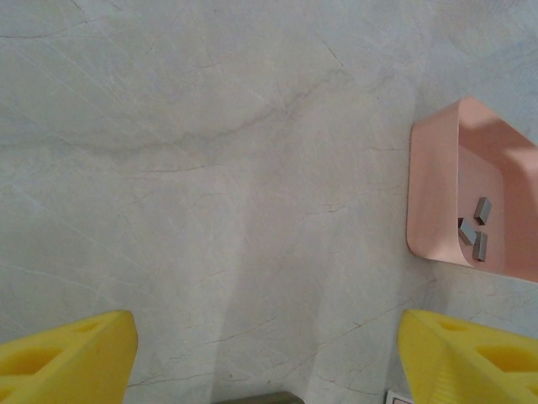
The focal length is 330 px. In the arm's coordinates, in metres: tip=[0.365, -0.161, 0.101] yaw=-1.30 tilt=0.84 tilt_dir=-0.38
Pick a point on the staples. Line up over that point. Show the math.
Staples: pixel (468, 231)
Where the gripper would land: (172, 301)
Offset right in the picture ≈ 0.267 m
Offset up in the picture ≈ 0.045 m
Picture right, in the arm's axes = (cos(yaw), sin(yaw)) = (cos(-1.30), sin(-1.30)) = (0.267, -0.964)
Picture up, in the arm's axes = (-sin(yaw), cos(yaw)) = (0.964, 0.267)
Move = offset right * picture right + offset up * picture up = 0.267 * (0.267, -0.964) + 0.045 * (0.964, 0.267) = (0.115, -0.245) m
New position = tip + move = (0.365, -0.161) + (0.115, -0.245) = (0.480, -0.406) m
Distance to move = sqrt(0.115^2 + (-0.245)^2) = 0.271 m
Already lined up (within 0.02 m)? 0.271 >= 0.02, so no
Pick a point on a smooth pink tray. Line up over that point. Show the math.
Smooth pink tray: pixel (433, 194)
Where the gripper would land: (172, 301)
Offset right in the picture ≈ 0.183 m
Offset up in the picture ≈ 0.068 m
Picture right, in the arm's axes = (cos(yaw), sin(yaw)) = (cos(-1.30), sin(-1.30)) = (0.267, -0.964)
Picture up, in the arm's axes = (-sin(yaw), cos(yaw)) = (0.964, 0.267)
Move = offset right * picture right + offset up * picture up = 0.183 * (0.267, -0.964) + 0.068 * (0.964, 0.267) = (0.114, -0.158) m
New position = tip + move = (0.365, -0.161) + (0.114, -0.158) = (0.479, -0.319) m
Distance to move = sqrt(0.114^2 + (-0.158)^2) = 0.195 m
Already lined up (within 0.02 m)? 0.195 >= 0.02, so no
